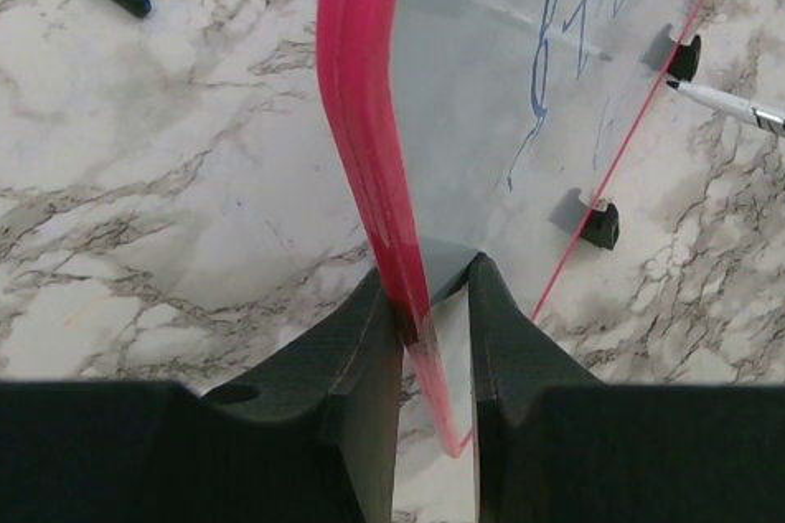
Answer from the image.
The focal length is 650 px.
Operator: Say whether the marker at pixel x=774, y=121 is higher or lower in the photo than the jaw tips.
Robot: higher
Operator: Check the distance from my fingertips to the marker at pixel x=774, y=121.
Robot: 182 millimetres
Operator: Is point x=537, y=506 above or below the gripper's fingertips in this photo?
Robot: below
